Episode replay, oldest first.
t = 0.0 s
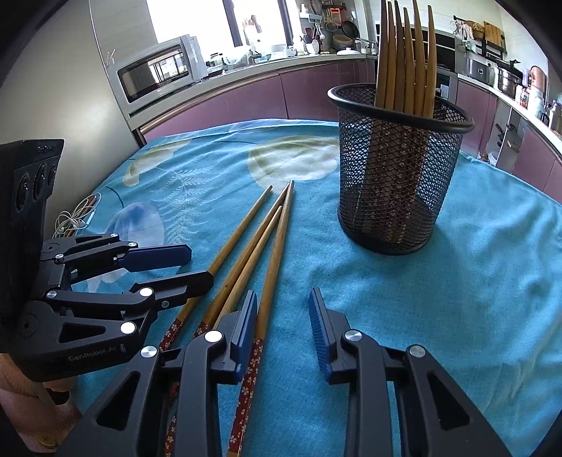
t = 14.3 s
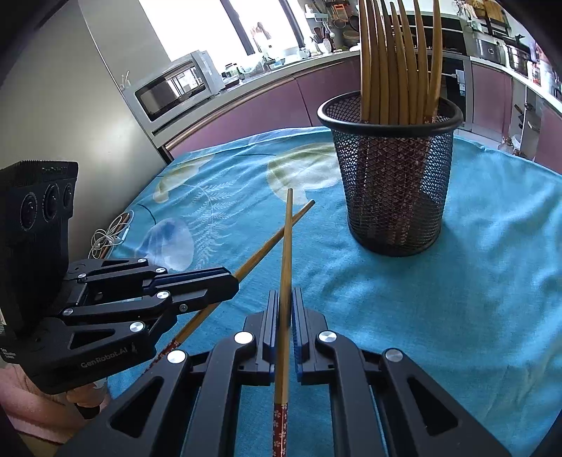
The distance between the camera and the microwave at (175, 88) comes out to sixty-five centimetres.
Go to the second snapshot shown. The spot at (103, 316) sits eight centimetres from the camera.
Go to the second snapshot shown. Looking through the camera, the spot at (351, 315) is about thirteen centimetres away.
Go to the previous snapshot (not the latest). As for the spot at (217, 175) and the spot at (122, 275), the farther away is the spot at (217, 175).
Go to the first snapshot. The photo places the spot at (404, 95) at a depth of eleven centimetres.
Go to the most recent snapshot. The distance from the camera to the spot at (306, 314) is ten centimetres.
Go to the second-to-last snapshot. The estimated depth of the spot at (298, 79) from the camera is ninety-five centimetres.
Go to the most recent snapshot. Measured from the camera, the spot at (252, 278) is eighteen centimetres away.
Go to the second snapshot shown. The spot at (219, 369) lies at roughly six centimetres from the camera.
